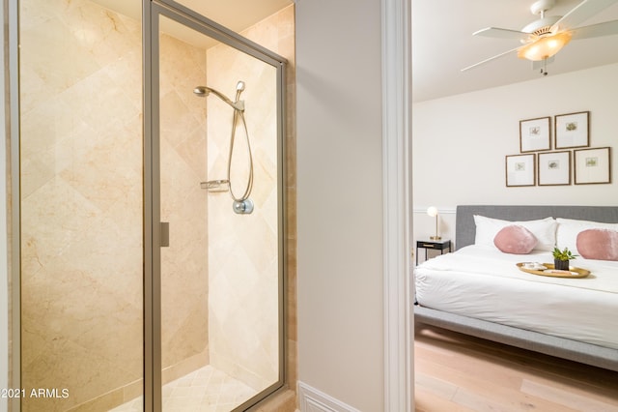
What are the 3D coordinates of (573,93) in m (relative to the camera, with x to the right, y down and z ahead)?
(3.15, -1.34, 3.38)

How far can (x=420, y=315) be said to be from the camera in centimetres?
243

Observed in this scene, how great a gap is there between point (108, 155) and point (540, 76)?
459cm

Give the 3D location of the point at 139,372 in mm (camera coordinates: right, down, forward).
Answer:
(-894, 879, 1495)

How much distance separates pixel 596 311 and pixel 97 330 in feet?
9.85

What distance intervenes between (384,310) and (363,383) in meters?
0.39

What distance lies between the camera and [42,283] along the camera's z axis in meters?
1.41

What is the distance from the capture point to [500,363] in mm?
2141

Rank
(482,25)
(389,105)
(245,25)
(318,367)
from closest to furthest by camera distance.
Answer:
(389,105) → (318,367) → (245,25) → (482,25)

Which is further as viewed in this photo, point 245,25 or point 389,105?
point 245,25

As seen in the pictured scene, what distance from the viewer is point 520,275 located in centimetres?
218

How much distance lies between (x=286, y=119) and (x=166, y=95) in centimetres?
66

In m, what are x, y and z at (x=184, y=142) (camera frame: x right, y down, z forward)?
(-0.65, -0.33, 1.49)

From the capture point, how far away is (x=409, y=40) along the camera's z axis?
1.27 metres

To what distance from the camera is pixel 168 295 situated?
1.39 m

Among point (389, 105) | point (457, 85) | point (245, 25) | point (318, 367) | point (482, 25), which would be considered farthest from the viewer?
point (457, 85)

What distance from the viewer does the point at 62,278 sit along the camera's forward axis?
1.50m

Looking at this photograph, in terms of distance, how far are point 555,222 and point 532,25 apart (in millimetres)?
2217

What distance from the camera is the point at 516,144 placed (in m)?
3.73

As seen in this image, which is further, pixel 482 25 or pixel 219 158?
pixel 482 25

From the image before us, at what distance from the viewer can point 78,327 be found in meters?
1.56

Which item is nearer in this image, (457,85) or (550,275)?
(550,275)

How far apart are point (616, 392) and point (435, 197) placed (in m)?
2.92
